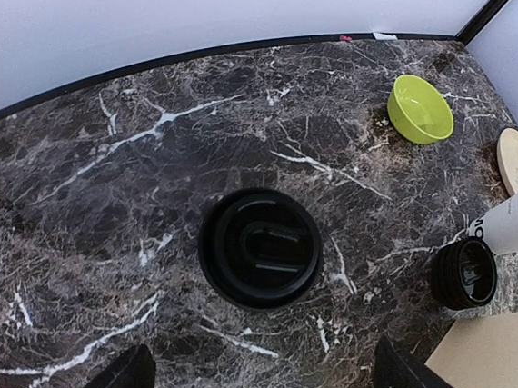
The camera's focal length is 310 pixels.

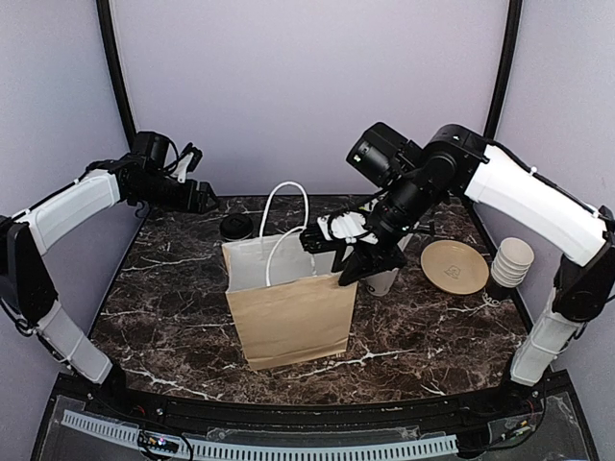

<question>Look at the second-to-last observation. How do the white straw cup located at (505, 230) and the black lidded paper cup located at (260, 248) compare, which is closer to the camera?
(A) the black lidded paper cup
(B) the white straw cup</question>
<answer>A</answer>
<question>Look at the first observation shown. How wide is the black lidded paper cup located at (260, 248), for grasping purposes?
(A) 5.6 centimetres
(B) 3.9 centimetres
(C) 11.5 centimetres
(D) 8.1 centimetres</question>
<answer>D</answer>
